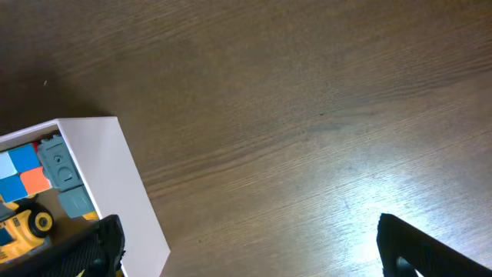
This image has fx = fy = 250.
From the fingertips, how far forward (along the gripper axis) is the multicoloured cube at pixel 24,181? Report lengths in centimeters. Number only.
13.9

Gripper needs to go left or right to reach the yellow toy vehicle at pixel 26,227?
left

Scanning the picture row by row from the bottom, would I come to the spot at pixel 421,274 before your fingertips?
yes

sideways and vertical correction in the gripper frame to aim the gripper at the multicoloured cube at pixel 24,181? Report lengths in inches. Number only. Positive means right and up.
-8.9, -3.0

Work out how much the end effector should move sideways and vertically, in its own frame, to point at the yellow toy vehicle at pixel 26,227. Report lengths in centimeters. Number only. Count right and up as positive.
-24.2, -13.3

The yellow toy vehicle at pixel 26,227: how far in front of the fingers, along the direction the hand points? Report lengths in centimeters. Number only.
13.4

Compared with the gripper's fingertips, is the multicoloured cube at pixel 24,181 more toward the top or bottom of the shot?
top

